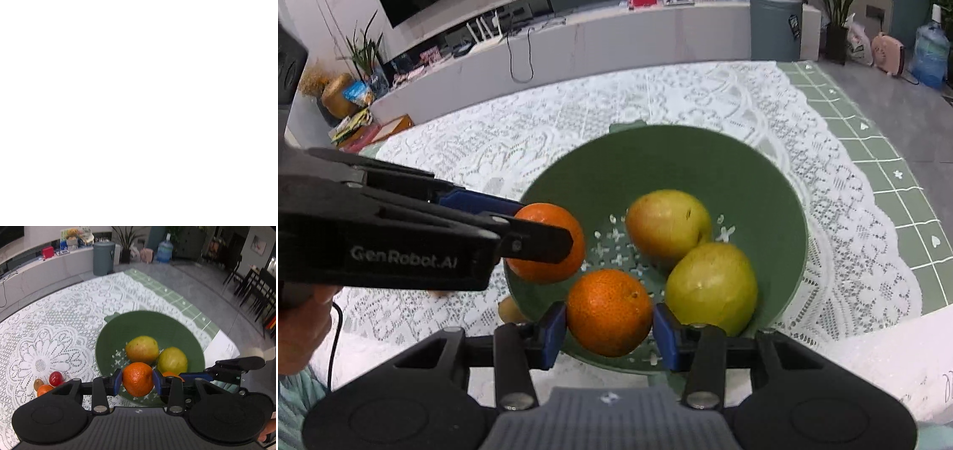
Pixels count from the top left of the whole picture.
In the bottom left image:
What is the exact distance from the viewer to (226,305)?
4.852 ft

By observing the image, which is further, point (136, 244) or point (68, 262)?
point (136, 244)

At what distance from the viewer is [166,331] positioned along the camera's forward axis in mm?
288

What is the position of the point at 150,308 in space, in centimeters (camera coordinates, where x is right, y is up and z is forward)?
(3.9, 10.4, 40.5)

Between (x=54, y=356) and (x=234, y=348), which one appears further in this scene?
(x=234, y=348)

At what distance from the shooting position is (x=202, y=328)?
1.299 feet

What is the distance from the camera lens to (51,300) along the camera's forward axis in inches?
14.34

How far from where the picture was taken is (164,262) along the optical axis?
1.999m

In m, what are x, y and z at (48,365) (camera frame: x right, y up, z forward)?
(-0.205, -0.056, 0.236)

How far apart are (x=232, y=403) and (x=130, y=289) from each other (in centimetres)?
48.1

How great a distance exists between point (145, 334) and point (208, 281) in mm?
2333

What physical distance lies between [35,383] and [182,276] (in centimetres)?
207.7

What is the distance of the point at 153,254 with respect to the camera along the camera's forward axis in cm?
173.7

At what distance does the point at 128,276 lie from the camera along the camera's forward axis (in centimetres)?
53.2

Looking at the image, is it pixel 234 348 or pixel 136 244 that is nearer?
pixel 234 348

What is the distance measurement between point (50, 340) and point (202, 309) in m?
1.380

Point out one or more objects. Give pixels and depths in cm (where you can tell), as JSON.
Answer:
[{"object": "red cherry tomato", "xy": [55, 378], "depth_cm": 20.3}, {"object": "small brown kiwi", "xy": [38, 384], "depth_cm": 18.7}, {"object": "white lace tablecloth", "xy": [60, 316]}, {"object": "round orange mandarin", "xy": [138, 378], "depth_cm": 13.9}, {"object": "small orange tangerine", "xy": [44, 389]}]

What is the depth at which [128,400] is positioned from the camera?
15.4 centimetres
